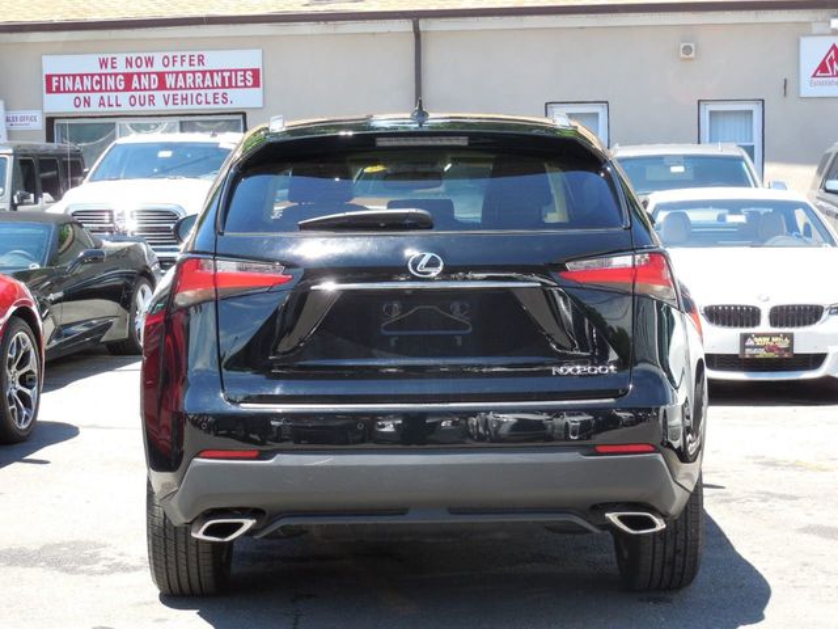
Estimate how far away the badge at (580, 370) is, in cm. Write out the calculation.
Edges: (552, 370), (617, 370)
True size: about 18.2 cm
Size in pixels = 617 - 552 = 65 px
Focal length: about 1670 px
Distance from the camera = focal length * true size / size in pixels = 1670 * 18.2 / 65 = 467.6 cm
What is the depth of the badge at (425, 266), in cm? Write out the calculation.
Edges: (407, 265), (444, 265)
True size: about 10.5 cm
Size in pixels = 444 - 407 = 37 px
Distance from the camera = focal length * true size / size in pixels = 1670 * 10.5 / 37 = 473.9 cm
